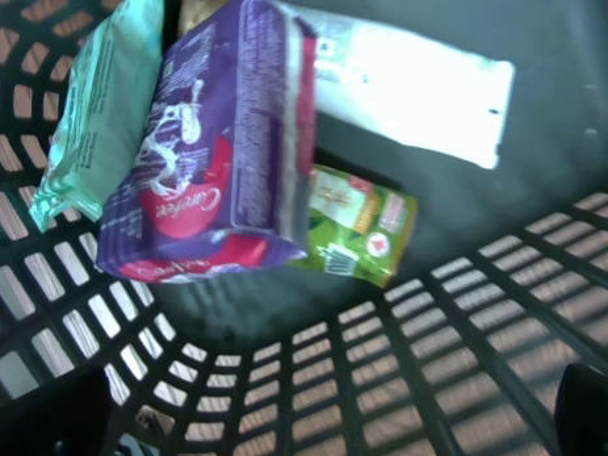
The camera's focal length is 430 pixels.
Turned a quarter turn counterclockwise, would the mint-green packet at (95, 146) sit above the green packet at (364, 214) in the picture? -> No.
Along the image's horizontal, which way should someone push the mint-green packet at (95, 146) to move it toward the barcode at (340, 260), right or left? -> Right.
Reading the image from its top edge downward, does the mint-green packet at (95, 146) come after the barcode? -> No.
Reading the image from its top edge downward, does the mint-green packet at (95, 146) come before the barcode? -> Yes.
